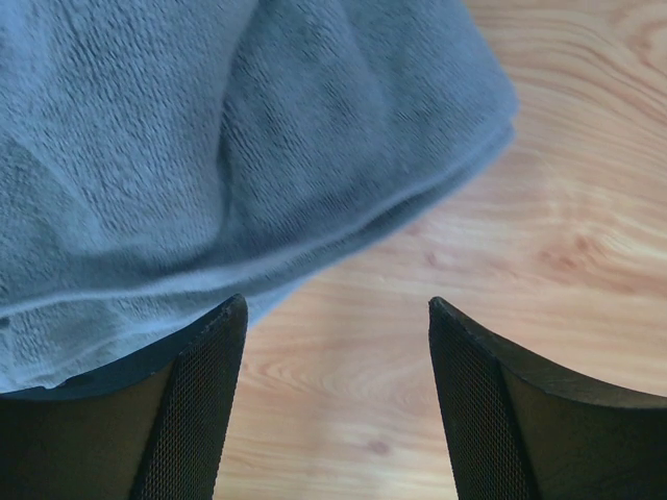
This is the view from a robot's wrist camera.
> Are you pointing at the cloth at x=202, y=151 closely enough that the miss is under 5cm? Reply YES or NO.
NO
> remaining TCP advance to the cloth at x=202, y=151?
38mm
